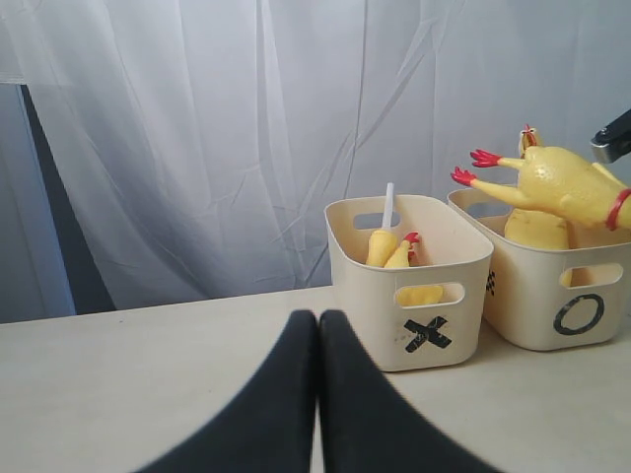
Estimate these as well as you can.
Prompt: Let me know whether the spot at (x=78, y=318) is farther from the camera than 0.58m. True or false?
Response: true

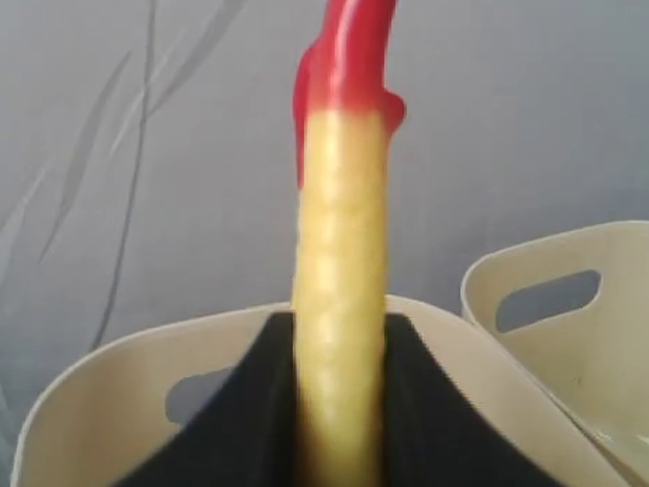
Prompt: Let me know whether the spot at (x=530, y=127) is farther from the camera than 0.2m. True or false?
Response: true

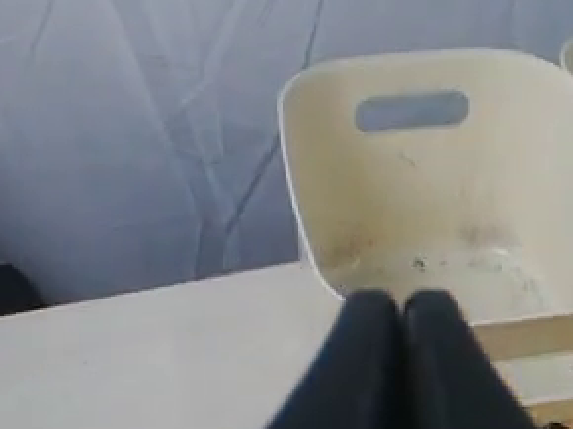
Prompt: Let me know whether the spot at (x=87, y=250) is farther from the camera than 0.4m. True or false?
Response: true

